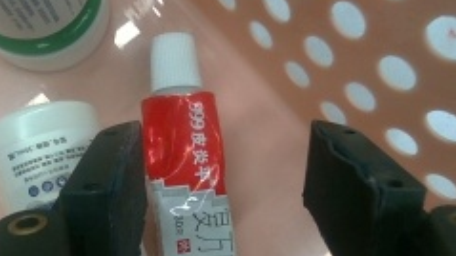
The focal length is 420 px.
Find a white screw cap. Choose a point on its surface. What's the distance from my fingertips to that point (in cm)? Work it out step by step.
Where the fingertips would meet: at (222, 164), depth: about 10.8 cm
White screw cap: at (176, 62), depth: about 11.5 cm
Ahead = object depth - fingertip depth = 11.5 - 10.8 = 0.7 cm
Right of the fingertips: about -1.3 cm
Down from the fingertips: about -2.9 cm
Distance = sqrt(ahead^2 + right^2 + down^2) = sqrt(0.7^2 + (-1.3)^2 + (-2.9)^2) = 3.3 cm
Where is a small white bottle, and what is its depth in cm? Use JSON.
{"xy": [37, 157], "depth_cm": 9.8}
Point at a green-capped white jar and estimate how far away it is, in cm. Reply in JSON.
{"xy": [29, 0], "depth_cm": 9.4}
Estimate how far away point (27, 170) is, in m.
0.10
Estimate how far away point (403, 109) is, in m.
0.09
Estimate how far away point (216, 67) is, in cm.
13.4
